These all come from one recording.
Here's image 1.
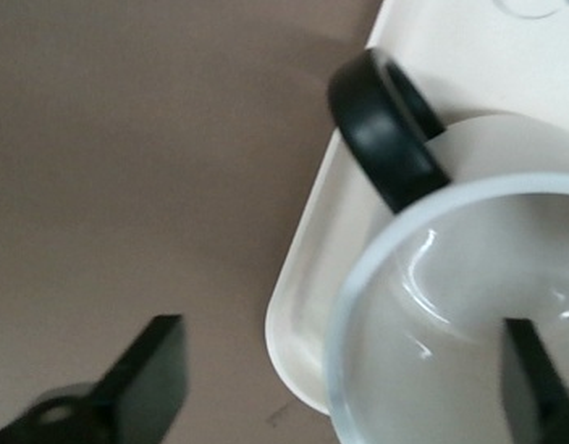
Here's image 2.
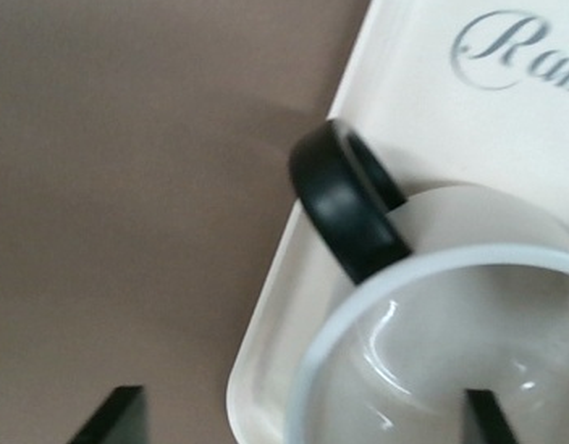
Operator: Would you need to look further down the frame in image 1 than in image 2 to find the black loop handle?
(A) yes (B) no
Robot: (B) no
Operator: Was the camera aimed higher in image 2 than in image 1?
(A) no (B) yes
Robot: (B) yes
